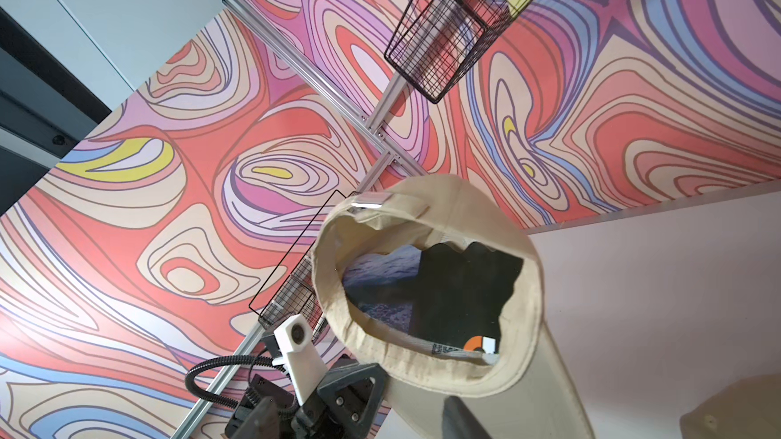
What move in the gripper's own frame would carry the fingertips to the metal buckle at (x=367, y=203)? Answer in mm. Right: 1 millimeter, up: 20 millimeters, forward: 129 millimeters
